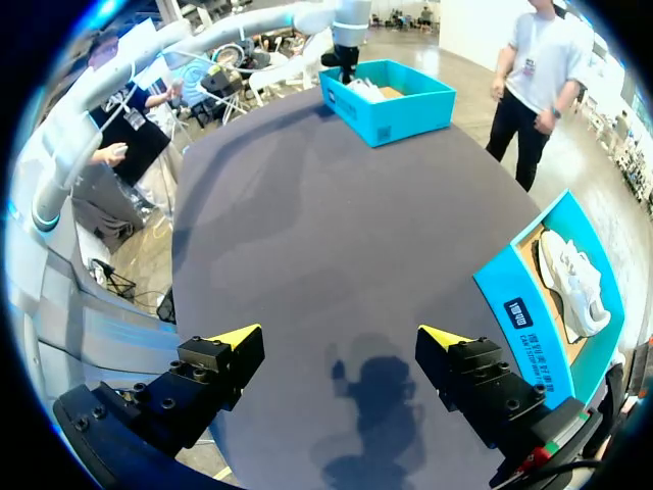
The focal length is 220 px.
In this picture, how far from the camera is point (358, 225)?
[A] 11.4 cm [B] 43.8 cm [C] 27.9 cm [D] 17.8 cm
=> B
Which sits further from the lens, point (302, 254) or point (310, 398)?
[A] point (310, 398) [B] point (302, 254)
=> B
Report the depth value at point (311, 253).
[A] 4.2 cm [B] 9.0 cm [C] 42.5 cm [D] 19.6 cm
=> C
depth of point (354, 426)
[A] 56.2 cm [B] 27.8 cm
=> B
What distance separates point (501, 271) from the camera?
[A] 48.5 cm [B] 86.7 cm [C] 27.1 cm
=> C
